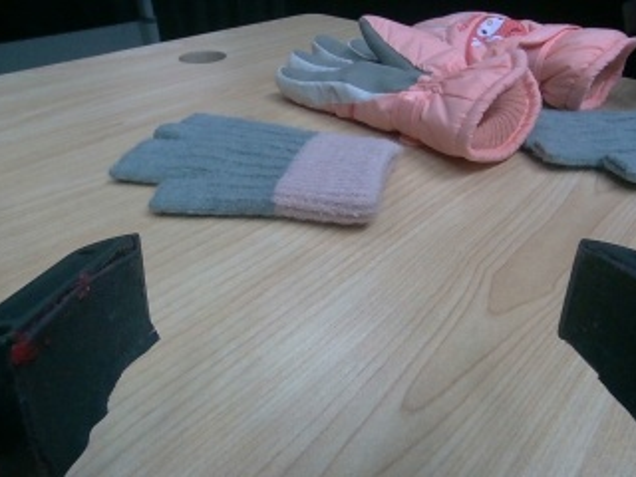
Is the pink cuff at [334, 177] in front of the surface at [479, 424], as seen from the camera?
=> No.
